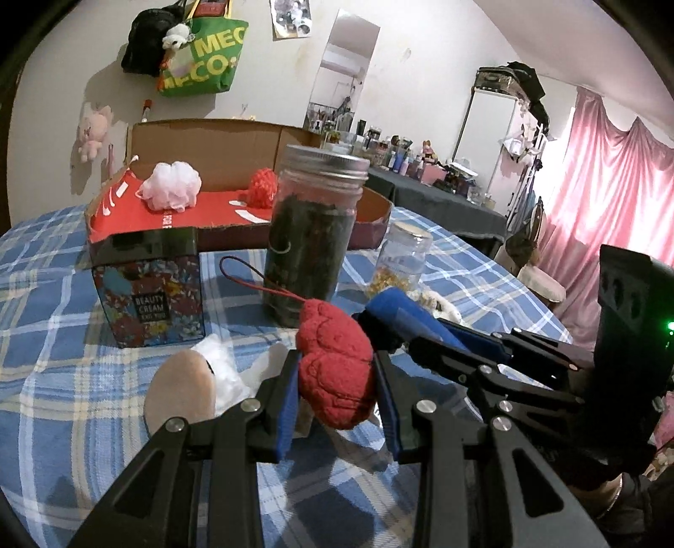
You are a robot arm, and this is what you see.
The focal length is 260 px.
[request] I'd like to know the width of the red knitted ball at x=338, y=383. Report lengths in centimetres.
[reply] 3.2cm
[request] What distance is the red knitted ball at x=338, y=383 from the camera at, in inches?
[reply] 3.9in
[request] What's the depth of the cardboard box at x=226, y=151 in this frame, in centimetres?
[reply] 38.3cm
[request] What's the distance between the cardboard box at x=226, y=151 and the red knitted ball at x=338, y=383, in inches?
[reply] 17.9in
